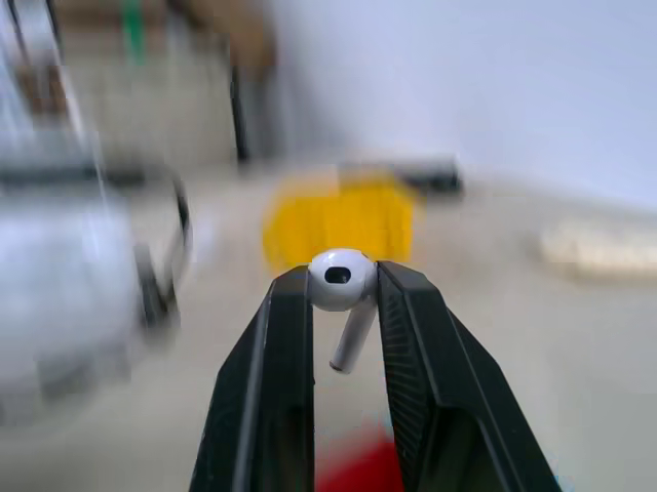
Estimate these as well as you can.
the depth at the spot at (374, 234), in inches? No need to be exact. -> about 19 inches
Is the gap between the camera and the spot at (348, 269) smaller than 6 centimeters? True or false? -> false
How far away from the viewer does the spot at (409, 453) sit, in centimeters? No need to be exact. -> about 7 centimeters
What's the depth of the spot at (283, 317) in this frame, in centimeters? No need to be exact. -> about 7 centimeters
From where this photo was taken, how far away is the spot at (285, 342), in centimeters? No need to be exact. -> about 7 centimeters
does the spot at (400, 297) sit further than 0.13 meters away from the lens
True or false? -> false
